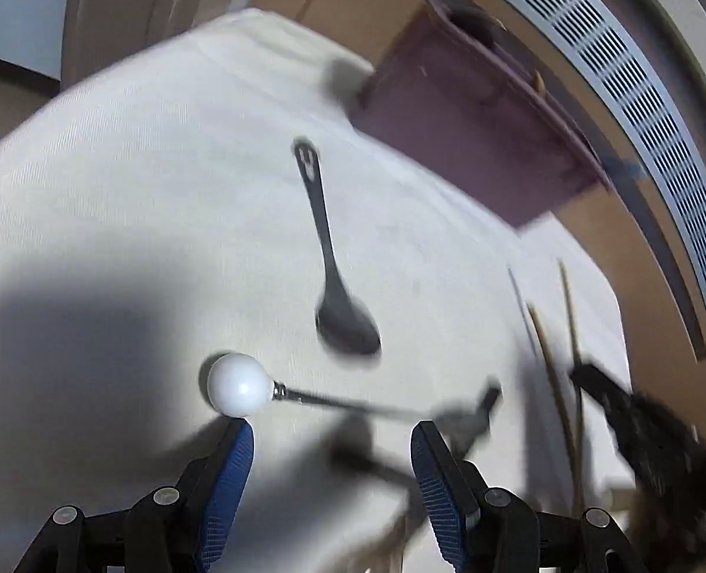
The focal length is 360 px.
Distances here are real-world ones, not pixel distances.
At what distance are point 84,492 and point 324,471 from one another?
0.09 meters

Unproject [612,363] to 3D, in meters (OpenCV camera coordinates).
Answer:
(0.305, 0.078, 0.334)

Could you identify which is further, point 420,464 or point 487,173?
point 487,173

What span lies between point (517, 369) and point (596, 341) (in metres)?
0.19

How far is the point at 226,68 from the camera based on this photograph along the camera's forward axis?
0.20m

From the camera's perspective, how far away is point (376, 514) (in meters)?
0.12

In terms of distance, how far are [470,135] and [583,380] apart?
0.588ft

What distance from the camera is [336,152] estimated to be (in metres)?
0.21

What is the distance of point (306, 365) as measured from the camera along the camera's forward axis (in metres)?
0.14

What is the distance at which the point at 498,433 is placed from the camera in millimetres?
178

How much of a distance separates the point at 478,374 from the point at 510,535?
0.14 metres

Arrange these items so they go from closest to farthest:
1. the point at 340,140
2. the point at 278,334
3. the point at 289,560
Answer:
the point at 289,560 < the point at 278,334 < the point at 340,140

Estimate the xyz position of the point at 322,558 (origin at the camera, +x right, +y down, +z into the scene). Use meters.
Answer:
(-0.009, 0.096, 0.101)

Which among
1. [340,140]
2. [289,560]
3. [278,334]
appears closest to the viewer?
[289,560]

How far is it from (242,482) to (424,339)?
0.11 metres

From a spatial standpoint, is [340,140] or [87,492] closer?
[87,492]

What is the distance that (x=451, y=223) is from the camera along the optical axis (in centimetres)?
24.5

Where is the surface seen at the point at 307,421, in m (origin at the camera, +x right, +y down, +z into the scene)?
(-0.016, 0.049, 0.125)

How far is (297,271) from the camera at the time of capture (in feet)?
0.51

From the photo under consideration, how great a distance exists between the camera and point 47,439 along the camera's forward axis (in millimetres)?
72

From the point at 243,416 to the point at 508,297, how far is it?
203mm

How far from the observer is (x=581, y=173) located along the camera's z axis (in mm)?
231

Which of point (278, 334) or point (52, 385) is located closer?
point (52, 385)
